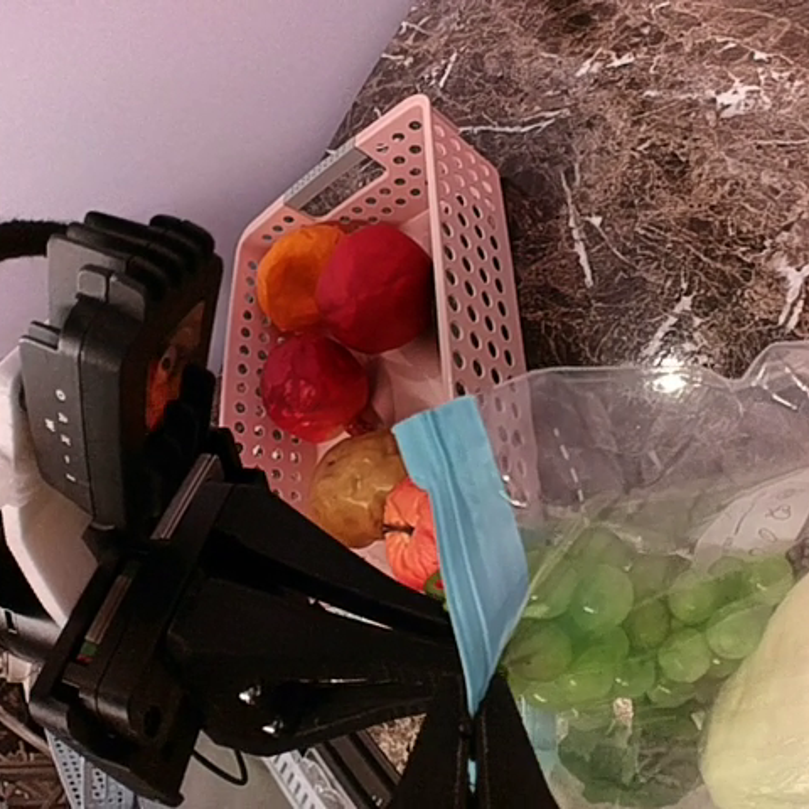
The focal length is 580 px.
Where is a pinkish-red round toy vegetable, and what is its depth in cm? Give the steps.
Pixel: (373, 294)
Edge pixels: (370, 226), (376, 353)
Apparent size = √((376 − 370)² + (353 − 226)²) = 127 px
Physical size ≈ 7.8 cm
Distance from the camera = focal length × physical size ÷ apparent size = 580 × 7.8 ÷ 127 = 35.6 cm
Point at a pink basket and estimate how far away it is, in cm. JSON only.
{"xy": [437, 189], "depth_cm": 28.9}
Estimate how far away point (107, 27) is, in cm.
37.9
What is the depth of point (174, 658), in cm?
10.6
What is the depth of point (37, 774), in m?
2.249
